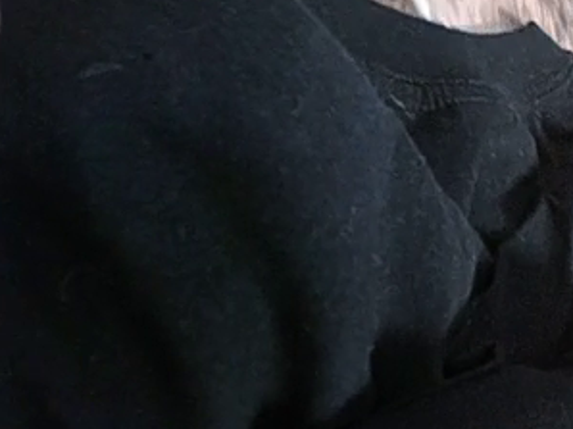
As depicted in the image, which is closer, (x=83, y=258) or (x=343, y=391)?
(x=83, y=258)

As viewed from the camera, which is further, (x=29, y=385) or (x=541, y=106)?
(x=541, y=106)

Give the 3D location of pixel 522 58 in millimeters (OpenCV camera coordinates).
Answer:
(80, -54, 212)

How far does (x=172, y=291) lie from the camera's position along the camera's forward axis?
9.7cm

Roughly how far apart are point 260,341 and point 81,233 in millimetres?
34

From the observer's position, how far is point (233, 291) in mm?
103

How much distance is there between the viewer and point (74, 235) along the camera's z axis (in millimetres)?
93

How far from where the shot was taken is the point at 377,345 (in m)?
0.13

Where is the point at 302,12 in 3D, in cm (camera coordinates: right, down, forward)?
(0.4, -3.5, 11.3)

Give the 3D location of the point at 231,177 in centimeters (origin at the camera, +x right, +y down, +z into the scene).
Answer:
(-0.9, -0.6, 10.3)

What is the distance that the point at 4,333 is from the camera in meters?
0.08

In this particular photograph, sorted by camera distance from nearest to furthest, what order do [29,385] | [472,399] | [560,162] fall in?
1. [29,385]
2. [472,399]
3. [560,162]

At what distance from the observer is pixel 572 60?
0.24 metres

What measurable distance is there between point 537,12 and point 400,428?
0.18 meters

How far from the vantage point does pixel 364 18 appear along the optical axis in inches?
6.14

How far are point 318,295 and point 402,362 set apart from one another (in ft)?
0.11

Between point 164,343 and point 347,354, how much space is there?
1.41 inches

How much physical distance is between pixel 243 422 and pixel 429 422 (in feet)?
0.15

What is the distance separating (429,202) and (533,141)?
8.3cm

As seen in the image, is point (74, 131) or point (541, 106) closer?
point (74, 131)

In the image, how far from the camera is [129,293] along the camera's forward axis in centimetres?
9.5

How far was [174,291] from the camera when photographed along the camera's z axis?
97 mm

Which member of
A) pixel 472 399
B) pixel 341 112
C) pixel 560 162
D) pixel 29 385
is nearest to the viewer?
pixel 29 385
